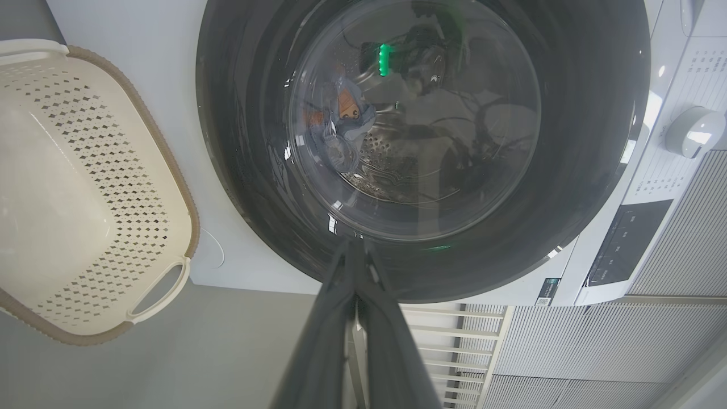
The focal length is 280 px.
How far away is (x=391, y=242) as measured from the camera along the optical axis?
40.1 centimetres
